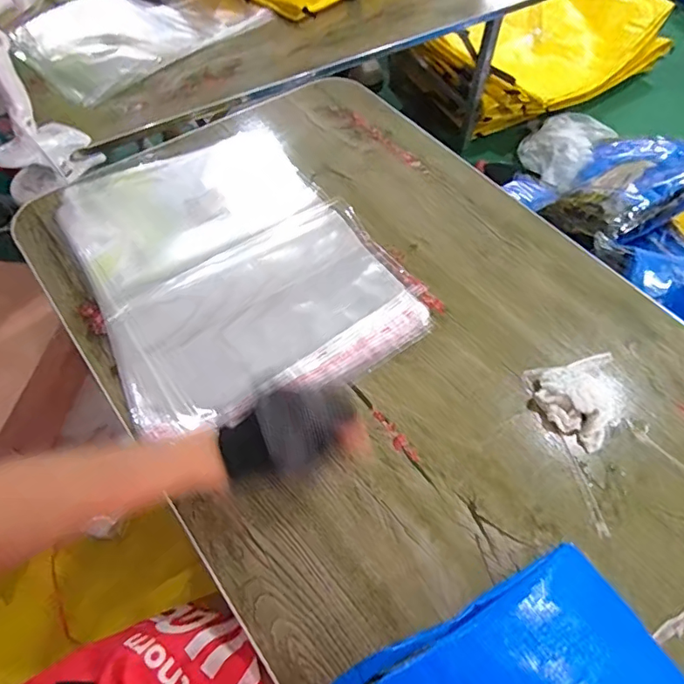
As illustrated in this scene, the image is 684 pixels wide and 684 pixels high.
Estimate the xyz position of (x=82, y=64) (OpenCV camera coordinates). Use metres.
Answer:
(-0.444, -0.476, 0.844)

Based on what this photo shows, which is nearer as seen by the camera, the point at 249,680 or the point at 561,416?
the point at 249,680

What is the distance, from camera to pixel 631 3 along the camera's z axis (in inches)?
64.45

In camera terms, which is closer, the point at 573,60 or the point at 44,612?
the point at 44,612

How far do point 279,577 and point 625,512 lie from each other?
338mm

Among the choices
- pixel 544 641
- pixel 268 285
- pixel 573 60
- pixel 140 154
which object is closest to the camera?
pixel 544 641

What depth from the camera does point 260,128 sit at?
2.596ft

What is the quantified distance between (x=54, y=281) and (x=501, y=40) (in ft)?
5.009

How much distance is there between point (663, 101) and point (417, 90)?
849mm

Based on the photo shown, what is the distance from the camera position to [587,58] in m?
1.561

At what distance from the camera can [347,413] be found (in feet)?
1.403

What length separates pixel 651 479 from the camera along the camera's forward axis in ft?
1.648

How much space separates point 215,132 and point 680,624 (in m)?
0.844

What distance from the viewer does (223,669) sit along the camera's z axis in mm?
431

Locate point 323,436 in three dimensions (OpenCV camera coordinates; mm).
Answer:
(-16, 81, 426)

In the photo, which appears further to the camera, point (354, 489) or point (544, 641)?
point (354, 489)

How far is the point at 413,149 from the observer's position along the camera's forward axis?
2.523 feet

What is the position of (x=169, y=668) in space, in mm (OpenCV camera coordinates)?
(-149, 284, 434)

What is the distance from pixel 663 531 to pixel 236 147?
0.730 metres

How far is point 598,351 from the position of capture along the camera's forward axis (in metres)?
0.580

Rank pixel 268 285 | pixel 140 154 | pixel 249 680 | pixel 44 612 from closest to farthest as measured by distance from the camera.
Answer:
pixel 249 680, pixel 268 285, pixel 140 154, pixel 44 612

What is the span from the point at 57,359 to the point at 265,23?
75.2cm

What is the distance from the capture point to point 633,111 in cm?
163.0
